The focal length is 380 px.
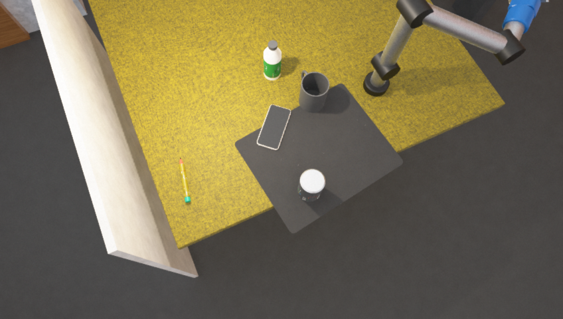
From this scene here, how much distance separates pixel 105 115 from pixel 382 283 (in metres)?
1.417

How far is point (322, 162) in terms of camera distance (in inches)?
48.85

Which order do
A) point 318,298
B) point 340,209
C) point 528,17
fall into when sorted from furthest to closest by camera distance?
point 340,209
point 318,298
point 528,17

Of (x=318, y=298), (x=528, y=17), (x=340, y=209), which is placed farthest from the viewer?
(x=340, y=209)

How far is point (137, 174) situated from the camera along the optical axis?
1.390m

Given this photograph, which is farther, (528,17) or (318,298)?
(318,298)

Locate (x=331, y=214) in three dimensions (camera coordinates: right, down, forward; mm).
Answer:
(254, 281, 1929)

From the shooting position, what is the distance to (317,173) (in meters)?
1.111

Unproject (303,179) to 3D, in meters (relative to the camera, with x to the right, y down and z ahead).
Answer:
(0.063, 0.059, 1.103)

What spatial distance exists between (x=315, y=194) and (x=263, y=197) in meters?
0.177

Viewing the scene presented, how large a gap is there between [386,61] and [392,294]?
1.157 metres

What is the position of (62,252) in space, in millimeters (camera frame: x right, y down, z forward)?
(-1052, 444, 1824)

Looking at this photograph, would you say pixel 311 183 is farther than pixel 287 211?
No

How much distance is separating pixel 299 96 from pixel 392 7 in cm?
55.9

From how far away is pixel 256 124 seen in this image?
1280 millimetres

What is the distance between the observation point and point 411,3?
95.9 cm

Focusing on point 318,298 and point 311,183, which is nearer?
point 311,183

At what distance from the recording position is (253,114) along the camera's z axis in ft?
4.239

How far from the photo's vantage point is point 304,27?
1423 millimetres

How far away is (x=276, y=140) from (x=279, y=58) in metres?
0.267

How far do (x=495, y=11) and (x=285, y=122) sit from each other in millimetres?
1939

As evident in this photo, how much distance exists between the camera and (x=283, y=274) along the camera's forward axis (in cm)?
182.3

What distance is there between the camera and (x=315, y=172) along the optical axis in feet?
3.648
